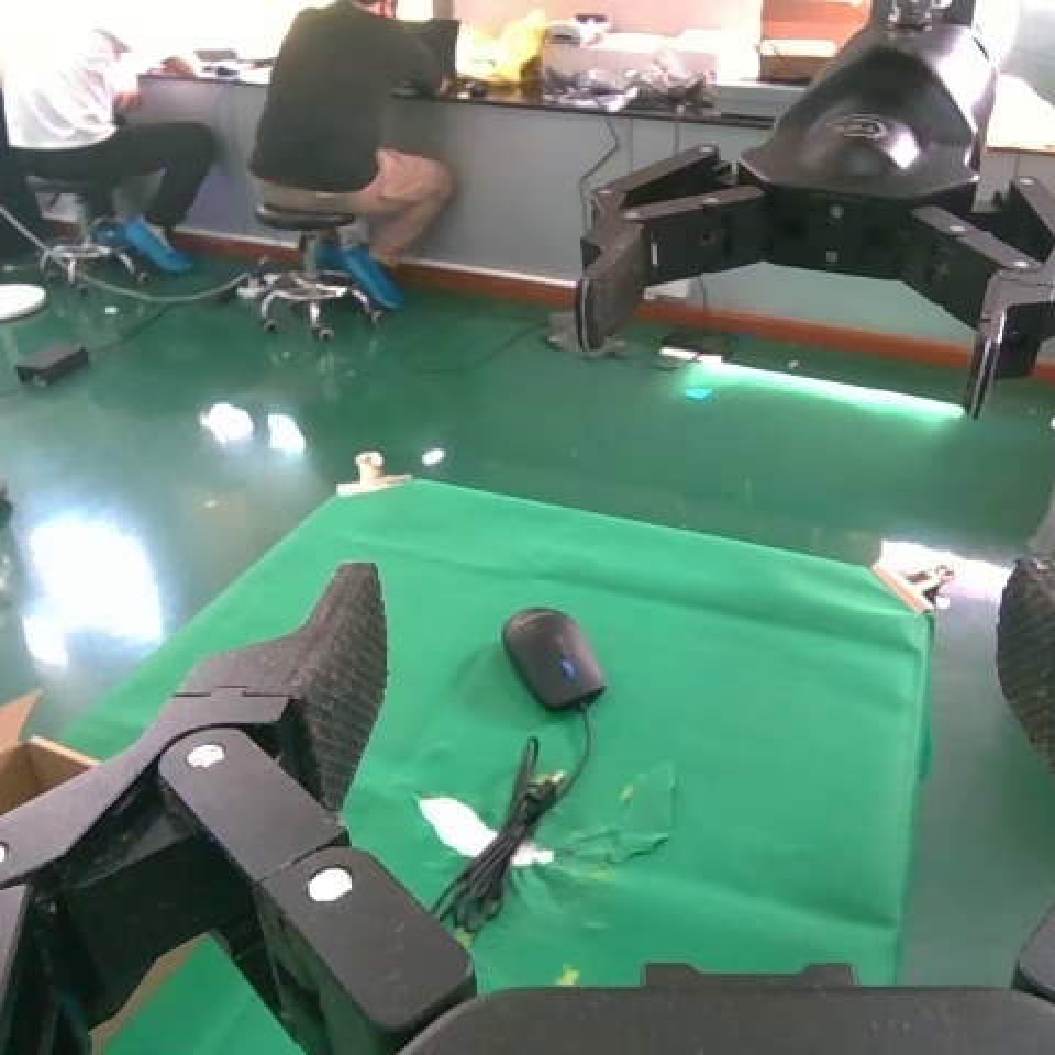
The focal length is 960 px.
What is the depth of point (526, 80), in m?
3.23
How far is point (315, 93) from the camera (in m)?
3.03
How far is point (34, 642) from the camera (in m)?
2.00
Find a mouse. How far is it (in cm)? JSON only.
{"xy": [550, 656], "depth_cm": 72.9}
